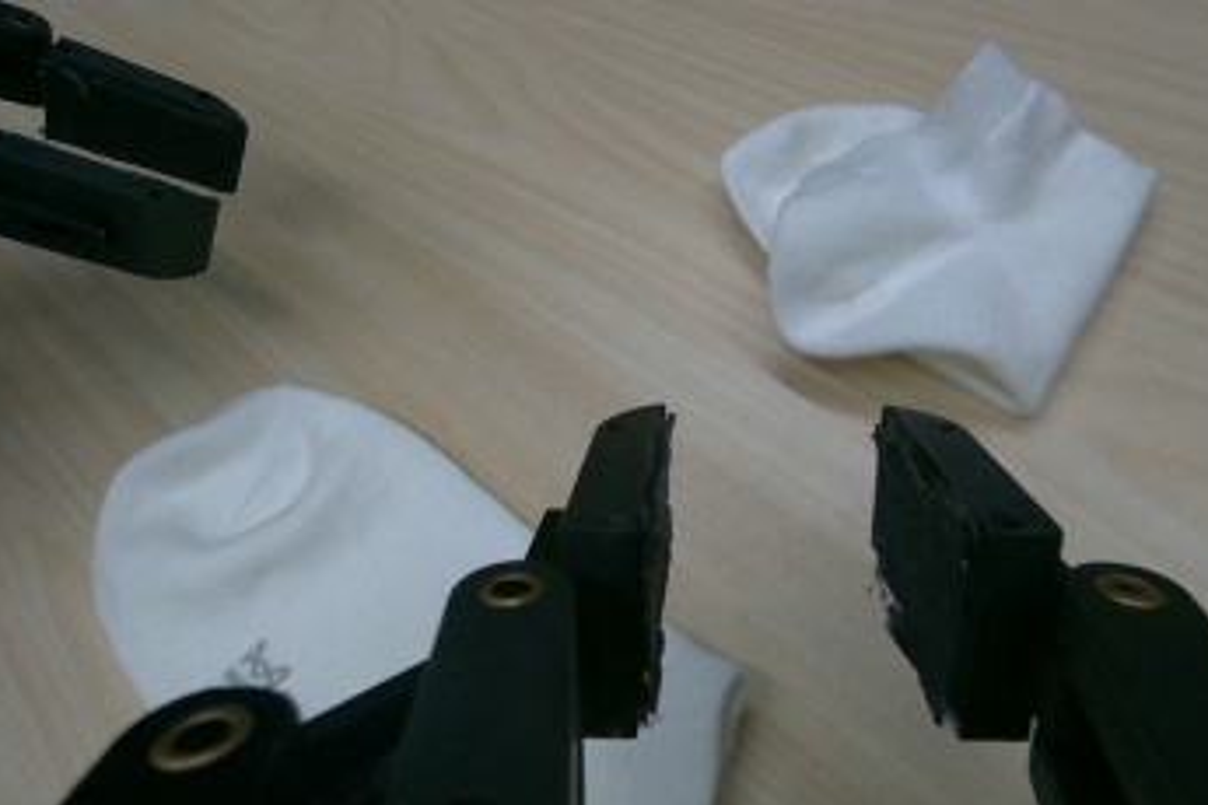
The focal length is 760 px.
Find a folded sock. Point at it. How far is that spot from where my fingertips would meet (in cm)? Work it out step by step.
Where the fingertips would meet: at (766, 463), depth ≈ 11.2 cm
Folded sock: at (954, 229), depth ≈ 18.5 cm
Forward = object depth − fingertip depth = 18.5 − 11.2 = 7.3 cm
Right of the fingertips ≈ 5.1 cm
Down from the fingertips ≈ -5.3 cm
Distance = √(forward² + right² + down²) = √(7.3² + 5.1² + (-5.3)²) = 10.4 cm
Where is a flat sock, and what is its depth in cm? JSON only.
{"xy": [295, 526], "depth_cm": 18.1}
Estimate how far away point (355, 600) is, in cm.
16.9
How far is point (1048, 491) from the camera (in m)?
0.166
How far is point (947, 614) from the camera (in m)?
0.077
